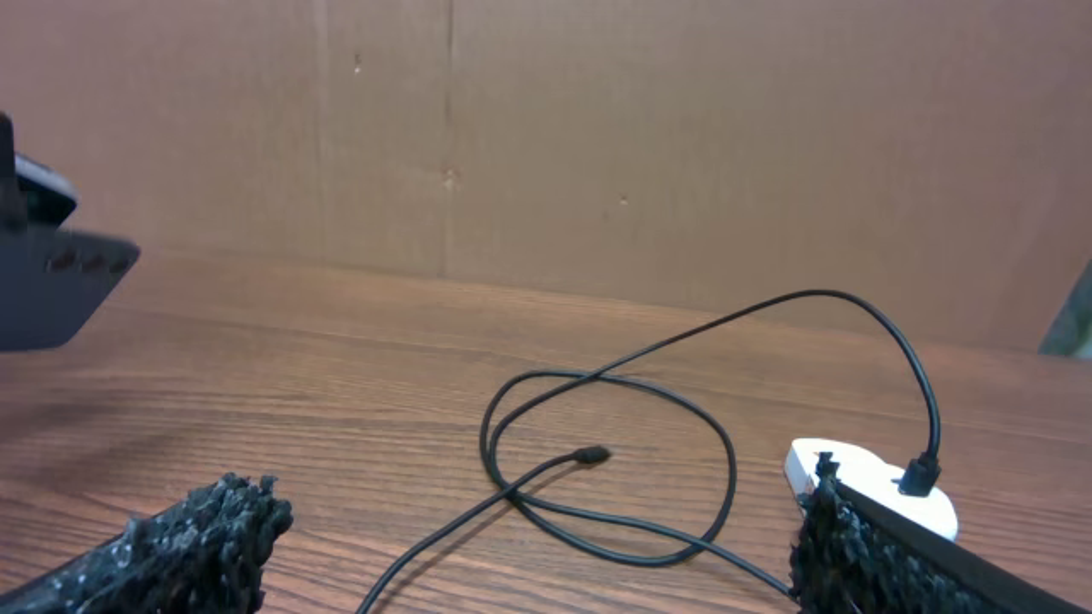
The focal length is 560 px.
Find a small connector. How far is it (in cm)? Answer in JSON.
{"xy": [923, 469], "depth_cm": 28.3}
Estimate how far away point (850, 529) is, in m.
0.082
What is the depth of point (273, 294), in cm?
57.9
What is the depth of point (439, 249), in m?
0.642
